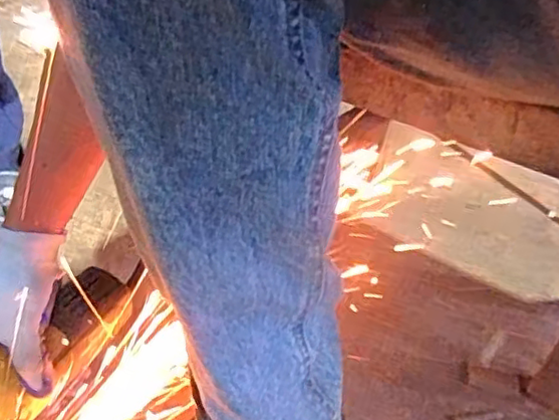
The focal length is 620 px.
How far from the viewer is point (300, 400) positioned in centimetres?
36.8

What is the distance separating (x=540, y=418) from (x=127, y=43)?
0.586m

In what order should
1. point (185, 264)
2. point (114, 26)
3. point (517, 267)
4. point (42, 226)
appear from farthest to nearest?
1. point (517, 267)
2. point (42, 226)
3. point (185, 264)
4. point (114, 26)

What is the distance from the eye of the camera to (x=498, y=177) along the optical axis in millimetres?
1019

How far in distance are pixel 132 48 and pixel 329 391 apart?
0.816 feet

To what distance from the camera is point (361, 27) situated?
32.1 cm

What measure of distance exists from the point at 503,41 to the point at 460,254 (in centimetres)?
51.5

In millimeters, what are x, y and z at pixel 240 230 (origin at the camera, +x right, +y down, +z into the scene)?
(-20, 10, 300)

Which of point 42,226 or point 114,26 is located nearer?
point 114,26

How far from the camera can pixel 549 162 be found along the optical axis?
1.783ft

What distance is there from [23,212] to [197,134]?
9.91 inches

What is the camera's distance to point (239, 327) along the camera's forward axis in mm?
320

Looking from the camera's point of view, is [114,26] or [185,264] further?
[185,264]

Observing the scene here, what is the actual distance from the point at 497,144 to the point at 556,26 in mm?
194

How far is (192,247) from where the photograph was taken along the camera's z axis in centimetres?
28.0

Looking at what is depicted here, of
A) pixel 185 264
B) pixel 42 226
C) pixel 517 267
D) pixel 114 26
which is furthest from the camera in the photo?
pixel 517 267

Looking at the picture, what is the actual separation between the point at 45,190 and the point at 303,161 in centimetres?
25.9

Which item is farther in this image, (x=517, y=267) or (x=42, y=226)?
(x=517, y=267)

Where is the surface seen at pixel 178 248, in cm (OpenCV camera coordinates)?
(-4.6, 1.8, 27.7)

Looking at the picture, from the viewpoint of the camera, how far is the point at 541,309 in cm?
79.4

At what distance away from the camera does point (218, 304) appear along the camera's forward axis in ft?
0.985

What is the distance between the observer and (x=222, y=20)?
9.37 inches

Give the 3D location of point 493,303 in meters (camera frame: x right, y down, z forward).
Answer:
(0.246, 0.115, 0.793)
